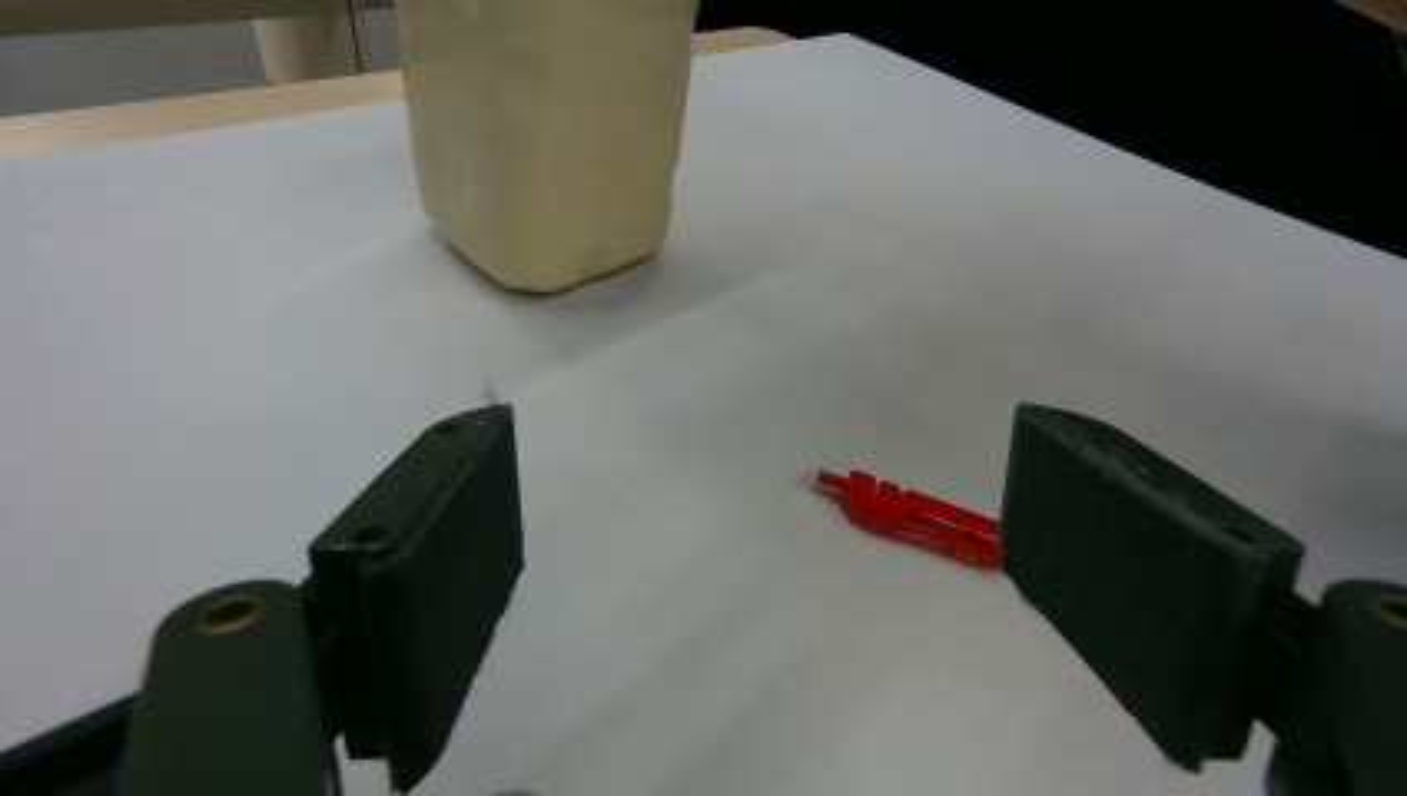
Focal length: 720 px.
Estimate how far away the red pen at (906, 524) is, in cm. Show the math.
Real size ~ 1.6 cm
Endpoints: (900, 542), (918, 493)
Apparent size = sqrt((918 - 900)**2 + (542 - 493)**2) = 52 px
Depth = focal length * real size / apparent size = 720 * 1.6 / 52 = 22.2 cm
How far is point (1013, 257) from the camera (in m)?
0.37
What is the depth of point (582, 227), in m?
0.26
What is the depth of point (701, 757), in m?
0.16
